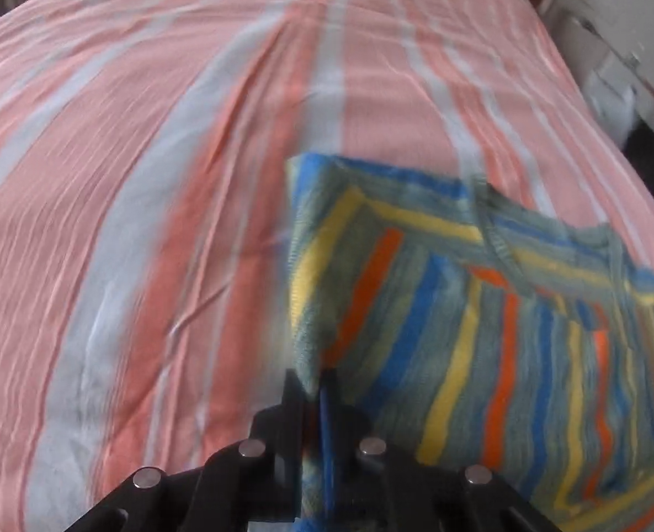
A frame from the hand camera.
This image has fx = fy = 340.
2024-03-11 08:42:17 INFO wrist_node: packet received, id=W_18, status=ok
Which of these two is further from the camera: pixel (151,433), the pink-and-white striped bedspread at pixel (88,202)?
pink-and-white striped bedspread at pixel (88,202)
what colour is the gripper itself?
it's black, with some silvery screws or bolts on it.
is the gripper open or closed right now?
looks closed, or very nearly
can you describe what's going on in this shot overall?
a gripper is down at a multicoloured striped piece of fabric lying on a larger pink and white striped cloth. the image is a bit blurry, and there's some unclear grey and dark stuff in the top right corner.
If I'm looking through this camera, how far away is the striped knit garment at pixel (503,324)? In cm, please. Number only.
14.6
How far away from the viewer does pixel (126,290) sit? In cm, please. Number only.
10.8
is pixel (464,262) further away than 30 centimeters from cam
nope
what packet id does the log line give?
W_18
